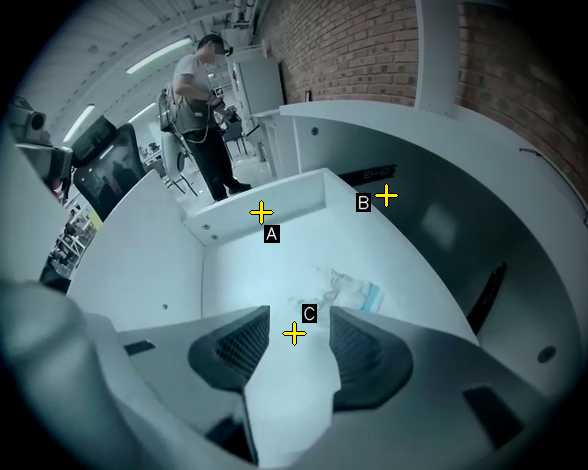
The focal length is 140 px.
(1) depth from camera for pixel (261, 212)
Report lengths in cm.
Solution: 26.9 cm
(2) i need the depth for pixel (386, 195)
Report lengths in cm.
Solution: 37.5 cm
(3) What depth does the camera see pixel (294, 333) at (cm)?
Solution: 16.1 cm
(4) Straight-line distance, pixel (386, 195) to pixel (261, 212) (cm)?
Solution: 37.3 cm
